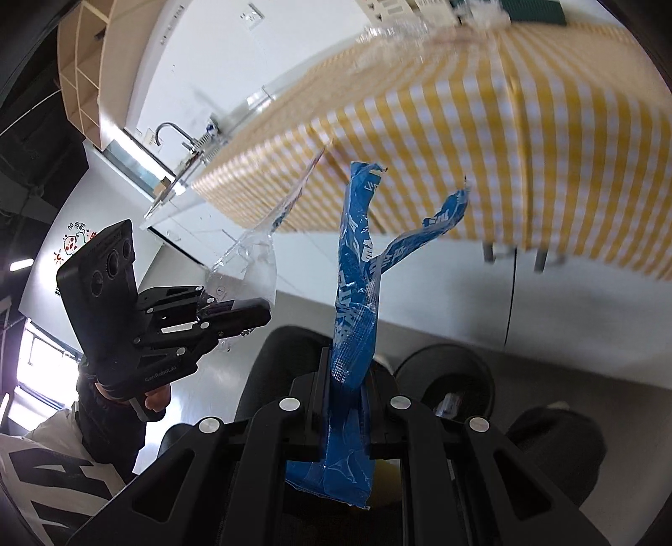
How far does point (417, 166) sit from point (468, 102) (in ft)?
0.292

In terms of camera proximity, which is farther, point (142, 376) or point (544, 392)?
point (544, 392)

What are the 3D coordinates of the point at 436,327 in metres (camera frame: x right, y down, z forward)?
(0.302, 0.123, 0.771)

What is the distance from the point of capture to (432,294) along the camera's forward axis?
570mm

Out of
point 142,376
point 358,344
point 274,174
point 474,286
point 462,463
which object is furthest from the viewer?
point 474,286

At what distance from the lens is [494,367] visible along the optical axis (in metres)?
0.725

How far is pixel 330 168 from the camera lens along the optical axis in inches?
10.74

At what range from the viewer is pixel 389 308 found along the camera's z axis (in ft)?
2.602

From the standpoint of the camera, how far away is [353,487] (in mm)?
88

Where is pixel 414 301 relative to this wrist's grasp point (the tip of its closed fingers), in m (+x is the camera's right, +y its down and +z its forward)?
(0.192, -0.002, 0.526)

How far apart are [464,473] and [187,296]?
9.14 inches

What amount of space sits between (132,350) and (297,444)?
141 millimetres

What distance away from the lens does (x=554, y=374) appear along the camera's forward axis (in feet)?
1.913

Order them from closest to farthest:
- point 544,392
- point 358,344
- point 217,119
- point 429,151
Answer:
point 358,344
point 429,151
point 544,392
point 217,119

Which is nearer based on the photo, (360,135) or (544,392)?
(360,135)

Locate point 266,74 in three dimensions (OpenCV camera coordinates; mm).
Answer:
(-274, -805, 705)

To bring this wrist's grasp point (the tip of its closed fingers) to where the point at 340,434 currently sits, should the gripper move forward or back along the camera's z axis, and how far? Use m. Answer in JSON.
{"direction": "back", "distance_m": 0.035}

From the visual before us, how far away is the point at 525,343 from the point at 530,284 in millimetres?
324

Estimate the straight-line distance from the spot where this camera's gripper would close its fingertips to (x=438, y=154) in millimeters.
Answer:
185

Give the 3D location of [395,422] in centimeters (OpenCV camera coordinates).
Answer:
(1.7, 4.2, 7.3)

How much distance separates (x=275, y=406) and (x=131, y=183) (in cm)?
373.0

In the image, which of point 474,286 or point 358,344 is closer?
point 358,344

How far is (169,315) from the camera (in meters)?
0.183

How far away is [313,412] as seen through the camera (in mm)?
78

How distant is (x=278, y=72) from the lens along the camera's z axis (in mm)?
684

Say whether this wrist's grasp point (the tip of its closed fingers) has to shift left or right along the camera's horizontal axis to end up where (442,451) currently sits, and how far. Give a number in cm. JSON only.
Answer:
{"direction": "right", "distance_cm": 2.7}

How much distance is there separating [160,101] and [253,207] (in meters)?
1.394
